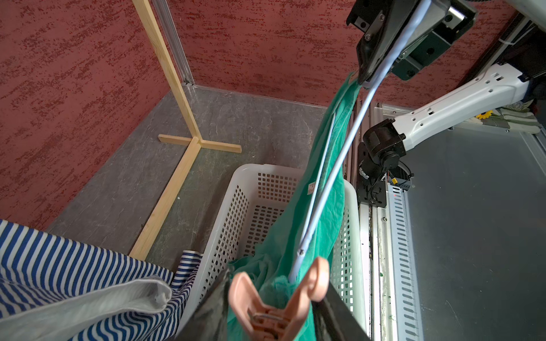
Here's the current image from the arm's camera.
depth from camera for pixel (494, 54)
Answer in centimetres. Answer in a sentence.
The range from the camera to pixel (494, 54) is 50.9cm.

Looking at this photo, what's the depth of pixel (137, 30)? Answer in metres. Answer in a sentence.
Along the camera's viewing axis, pixel (137, 30) is 0.608m out.

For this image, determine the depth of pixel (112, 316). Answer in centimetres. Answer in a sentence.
Pixel (112, 316) sits 17.2cm from the camera.

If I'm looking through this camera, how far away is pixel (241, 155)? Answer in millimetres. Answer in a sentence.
In this image, the depth of pixel (241, 155) is roughly 592mm.

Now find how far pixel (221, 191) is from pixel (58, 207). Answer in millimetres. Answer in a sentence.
Taking depth into account, pixel (58, 207) and pixel (221, 191) are 430mm apart.

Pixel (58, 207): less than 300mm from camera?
no

